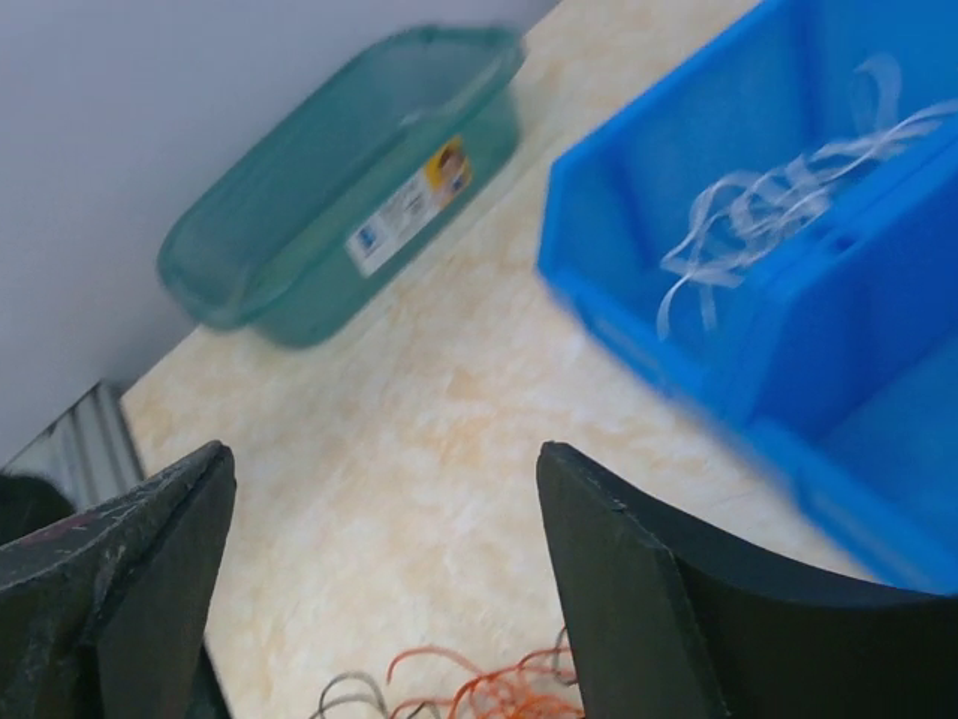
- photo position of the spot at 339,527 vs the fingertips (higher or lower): Lower
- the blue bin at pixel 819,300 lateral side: Right
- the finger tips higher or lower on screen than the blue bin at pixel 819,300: Lower
